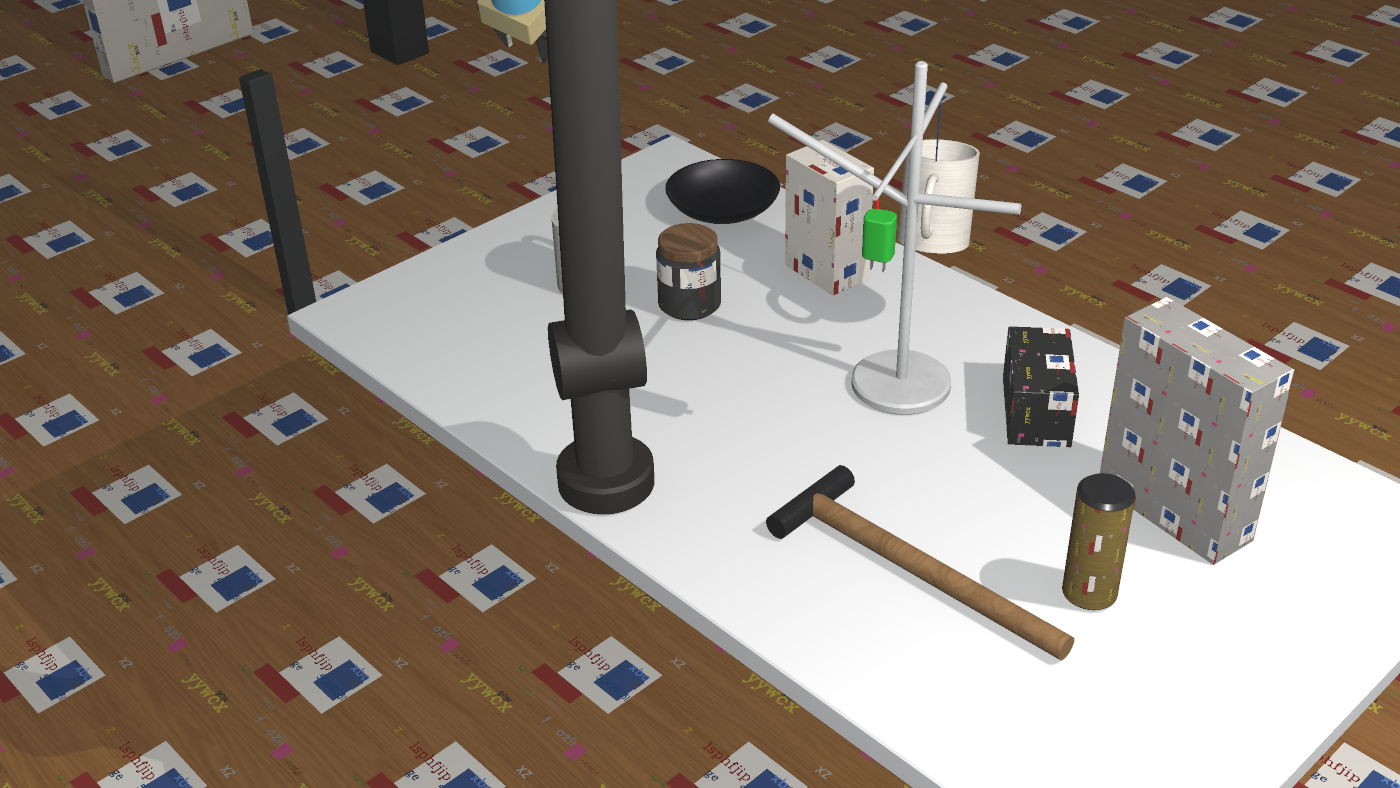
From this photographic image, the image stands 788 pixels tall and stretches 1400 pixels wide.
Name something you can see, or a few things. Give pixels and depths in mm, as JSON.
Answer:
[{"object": "box", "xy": [1040, 387], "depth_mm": 1746}, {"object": "jar", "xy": [688, 271], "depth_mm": 1941}]

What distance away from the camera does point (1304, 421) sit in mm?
2828

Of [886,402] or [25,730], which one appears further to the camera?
[25,730]

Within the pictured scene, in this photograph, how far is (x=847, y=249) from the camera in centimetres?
200.0

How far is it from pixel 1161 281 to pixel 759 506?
173.3 centimetres

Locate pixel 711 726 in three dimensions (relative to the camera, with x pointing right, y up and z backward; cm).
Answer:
(1.6, -46.8, -230.4)

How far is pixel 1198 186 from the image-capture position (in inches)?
137.05

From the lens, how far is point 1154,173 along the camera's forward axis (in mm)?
3530

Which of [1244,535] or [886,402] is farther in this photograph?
[886,402]

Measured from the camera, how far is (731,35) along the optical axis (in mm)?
4139

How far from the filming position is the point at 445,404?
73.42 inches

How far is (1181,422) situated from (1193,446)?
0.026 meters

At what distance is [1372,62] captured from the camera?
3.936 metres

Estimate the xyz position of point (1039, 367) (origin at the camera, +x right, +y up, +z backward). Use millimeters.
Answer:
(368, 29, -1775)

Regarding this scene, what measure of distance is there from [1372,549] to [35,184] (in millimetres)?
2963

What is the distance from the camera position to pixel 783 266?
2.083m

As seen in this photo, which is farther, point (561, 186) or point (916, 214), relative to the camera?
point (916, 214)

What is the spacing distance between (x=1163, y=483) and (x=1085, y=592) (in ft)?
0.523
